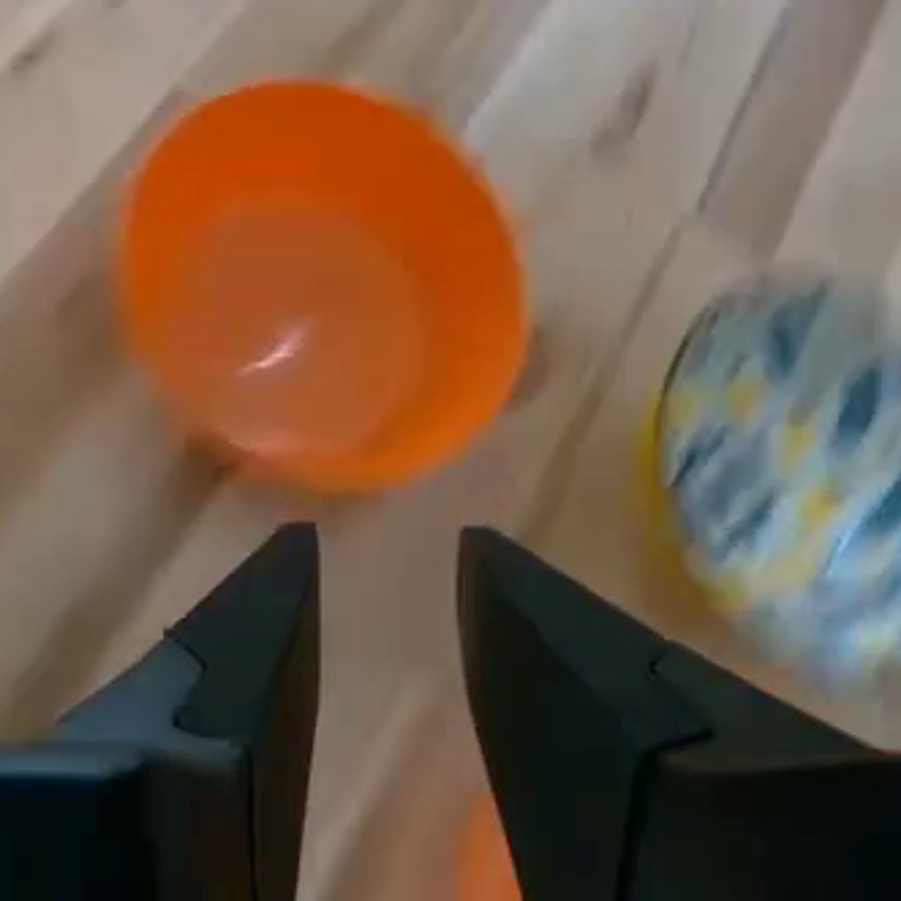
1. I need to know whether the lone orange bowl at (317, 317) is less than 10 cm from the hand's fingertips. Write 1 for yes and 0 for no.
0
